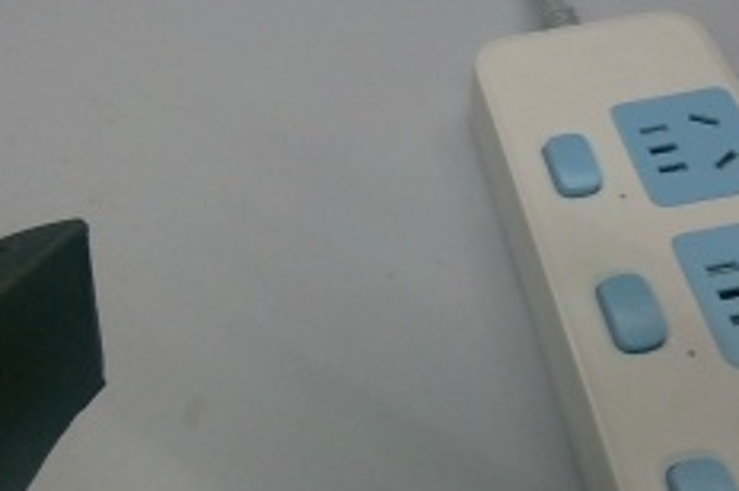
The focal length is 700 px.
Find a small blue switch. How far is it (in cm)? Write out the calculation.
Location: (571, 161)
Opposite edges: (560, 134), (585, 197)
Size in the image = sqrt((585 - 560)^2 + (197 - 134)^2) = 68 px
Real size ≈ 1.9 cm
Distance from the camera = focal length * real size / size in the image = 700 * 1.9 / 68 = 19.6 cm
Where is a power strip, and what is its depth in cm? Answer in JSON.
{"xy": [651, 199], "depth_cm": 17.4}
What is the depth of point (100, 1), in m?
0.28
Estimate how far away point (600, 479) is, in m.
0.15
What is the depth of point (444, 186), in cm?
21.7
